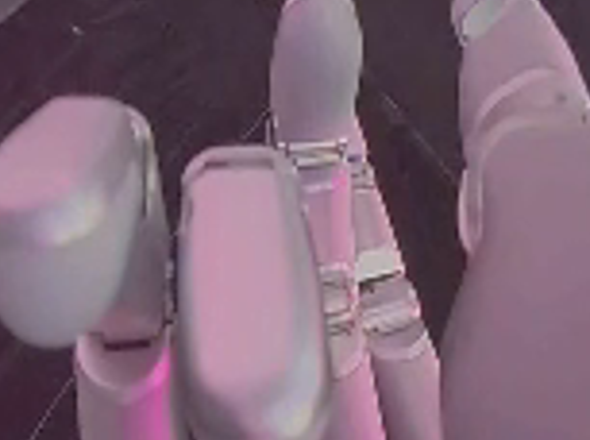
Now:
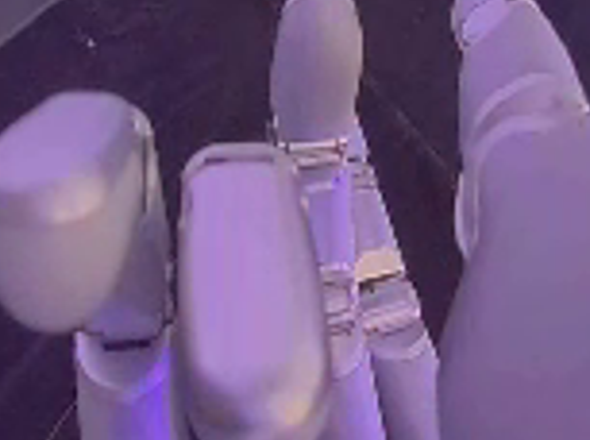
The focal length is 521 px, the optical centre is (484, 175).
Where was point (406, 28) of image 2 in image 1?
[395, 14]
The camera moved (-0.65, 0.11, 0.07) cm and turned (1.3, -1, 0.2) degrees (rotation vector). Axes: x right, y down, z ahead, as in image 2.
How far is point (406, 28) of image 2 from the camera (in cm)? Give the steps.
In image 1: (395, 14)
Lens distortion: too large to triangulate
Depth by eye: about 96.5 cm
